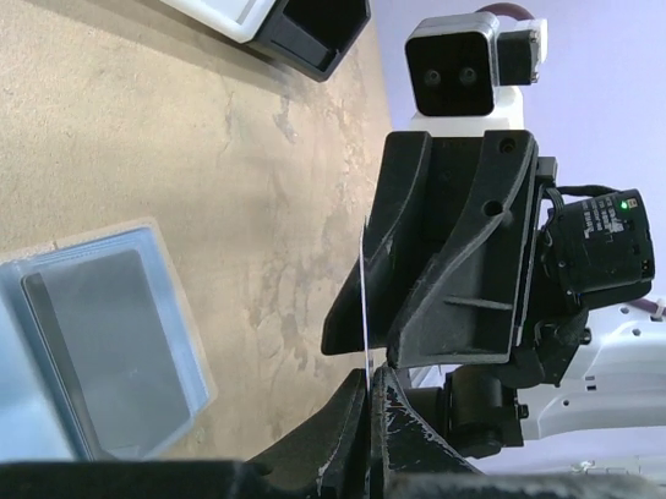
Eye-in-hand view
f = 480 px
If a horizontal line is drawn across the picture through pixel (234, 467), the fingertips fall above it.
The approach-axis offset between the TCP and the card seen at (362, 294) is 3.1 cm.
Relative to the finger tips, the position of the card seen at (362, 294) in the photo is higher.
